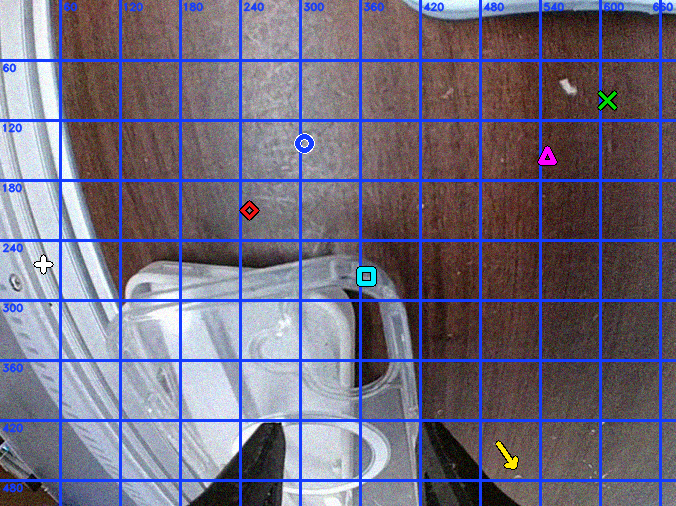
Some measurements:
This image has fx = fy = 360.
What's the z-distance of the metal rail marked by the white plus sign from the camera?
About 0.125 metres
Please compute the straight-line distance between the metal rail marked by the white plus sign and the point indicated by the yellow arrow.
About 0.226 metres
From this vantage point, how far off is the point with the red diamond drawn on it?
About 0.095 metres
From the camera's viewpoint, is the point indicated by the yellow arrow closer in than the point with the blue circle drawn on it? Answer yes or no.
No
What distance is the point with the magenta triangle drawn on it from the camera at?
About 0.075 metres
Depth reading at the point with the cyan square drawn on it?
About 0.094 metres
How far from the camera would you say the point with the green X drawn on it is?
About 0.065 metres
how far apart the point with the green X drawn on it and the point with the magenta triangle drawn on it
About 0.022 metres
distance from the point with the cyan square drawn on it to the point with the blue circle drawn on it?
About 0.037 metres
